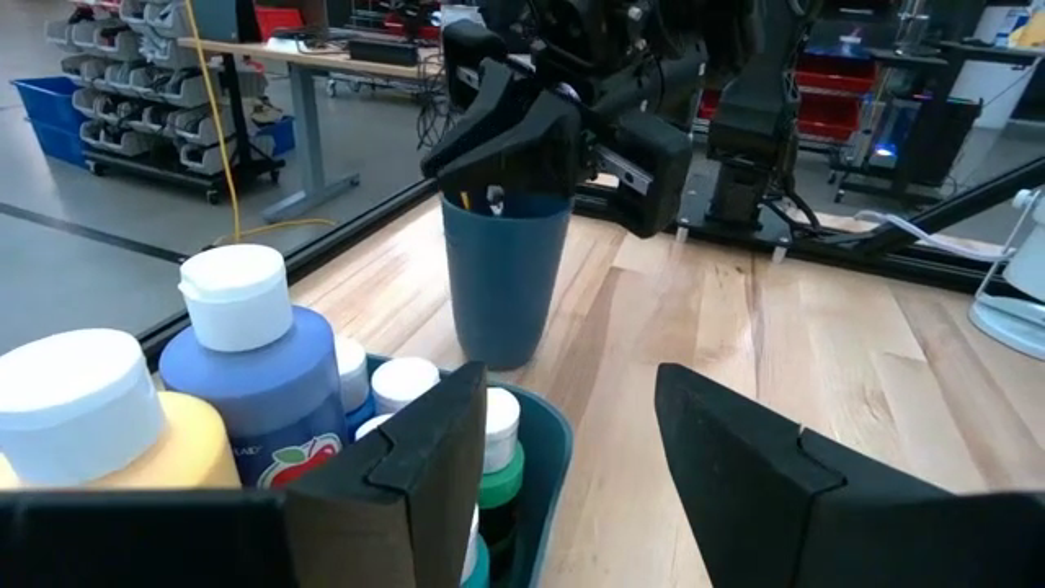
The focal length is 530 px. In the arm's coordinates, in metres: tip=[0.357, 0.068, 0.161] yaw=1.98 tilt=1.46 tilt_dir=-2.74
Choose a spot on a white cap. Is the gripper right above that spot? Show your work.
White cap: pixel (82, 414)
Where the gripper would land: below the picture
Gap right in the picture: about -0.096 m
Gap up in the picture: about -0.008 m (measured in the arm's xy plane; from this camera angle, the point appears above the landing spot)
Picture right, in the arm's axes = (cos(yaw), sin(yaw)) = (cos(1.98), sin(1.98)) = (-0.398, 0.917)
Picture up, in the arm's axes = (-sin(yaw), cos(yaw)) = (-0.917, -0.398)
Move = gap right * picture right + gap up * picture up = -0.096 * (-0.398, 0.917) + (-0.008) * (-0.917, -0.398) = (0.046, -0.085) m
Goal = tip + move = (0.357, 0.068) + (0.046, -0.085) = (0.403, -0.017) m
Length of the move = sqrt(0.046^2 + (-0.085)^2) = 0.097 m
Lined up (within 0.02 m)? 0.097 >= 0.02, so no
